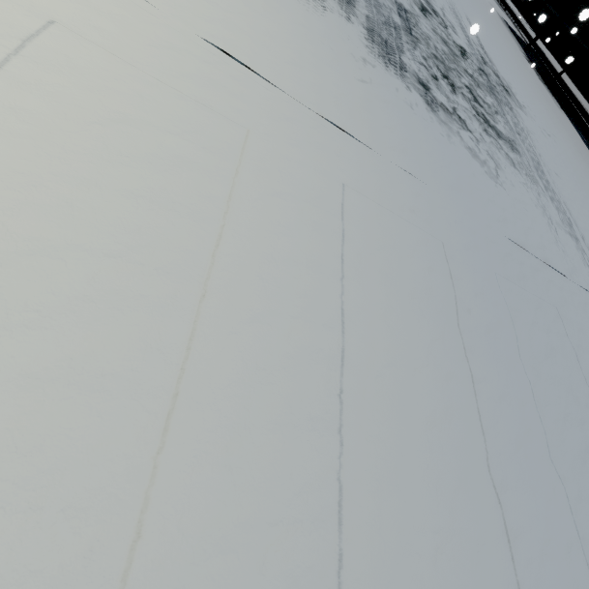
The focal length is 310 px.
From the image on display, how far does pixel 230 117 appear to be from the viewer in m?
1.50

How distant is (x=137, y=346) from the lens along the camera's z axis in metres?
0.86

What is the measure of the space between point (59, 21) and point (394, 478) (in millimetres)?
2161

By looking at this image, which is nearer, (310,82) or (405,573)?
(405,573)

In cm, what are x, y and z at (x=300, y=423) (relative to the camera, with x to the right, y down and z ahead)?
(2, 42, 101)

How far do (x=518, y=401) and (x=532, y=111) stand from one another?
7.96 m

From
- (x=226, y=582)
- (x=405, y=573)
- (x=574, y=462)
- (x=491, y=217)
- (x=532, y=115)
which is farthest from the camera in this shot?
(x=532, y=115)

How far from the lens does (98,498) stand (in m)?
0.69

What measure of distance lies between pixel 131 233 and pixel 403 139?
227 cm

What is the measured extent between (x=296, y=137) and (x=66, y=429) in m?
1.65

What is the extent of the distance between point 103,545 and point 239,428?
0.38 meters

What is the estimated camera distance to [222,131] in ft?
4.71

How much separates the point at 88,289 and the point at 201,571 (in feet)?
2.55

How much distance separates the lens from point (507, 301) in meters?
2.18

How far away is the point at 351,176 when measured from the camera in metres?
1.83

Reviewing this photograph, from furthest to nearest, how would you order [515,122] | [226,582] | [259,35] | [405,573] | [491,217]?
1. [515,122]
2. [491,217]
3. [259,35]
4. [405,573]
5. [226,582]

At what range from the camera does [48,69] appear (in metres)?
1.11

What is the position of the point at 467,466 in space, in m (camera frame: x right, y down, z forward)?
(0.74, 0.74, 1.32)

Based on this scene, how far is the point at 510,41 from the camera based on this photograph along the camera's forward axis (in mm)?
12027

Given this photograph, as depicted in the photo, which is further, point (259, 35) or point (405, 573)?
point (259, 35)

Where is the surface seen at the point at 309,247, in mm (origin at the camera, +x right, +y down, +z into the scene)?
(68, -210, 1386)

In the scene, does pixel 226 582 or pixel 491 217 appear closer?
pixel 226 582

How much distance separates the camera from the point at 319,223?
58.6 inches
